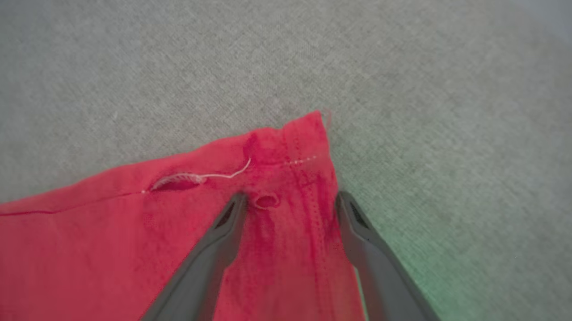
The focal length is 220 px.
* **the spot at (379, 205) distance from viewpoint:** 4.2 in.
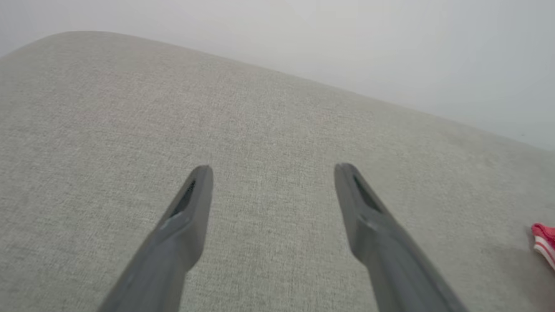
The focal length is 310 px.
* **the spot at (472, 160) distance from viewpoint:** 14.2 in.
